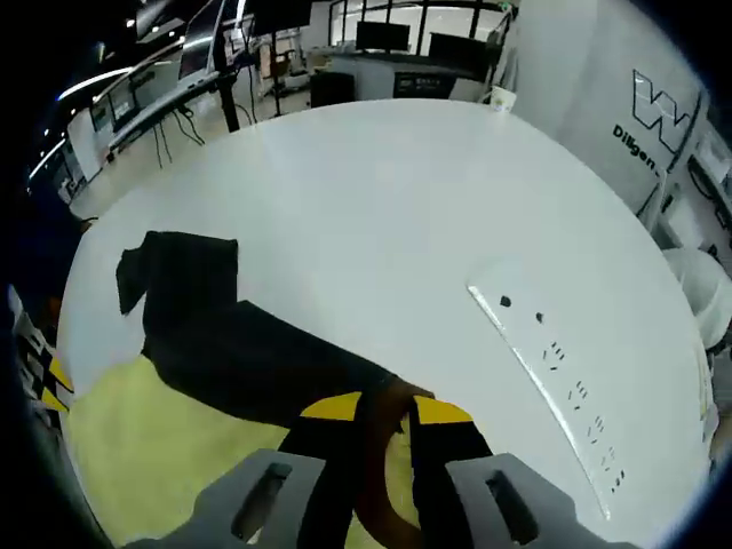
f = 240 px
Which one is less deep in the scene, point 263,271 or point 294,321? Point 294,321.
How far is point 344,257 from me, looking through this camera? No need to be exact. 278 millimetres.
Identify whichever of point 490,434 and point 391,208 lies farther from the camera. Point 391,208.
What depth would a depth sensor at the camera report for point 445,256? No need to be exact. 282 millimetres.
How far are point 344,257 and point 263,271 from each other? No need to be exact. 98 millimetres.
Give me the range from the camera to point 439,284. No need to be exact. 255 millimetres.
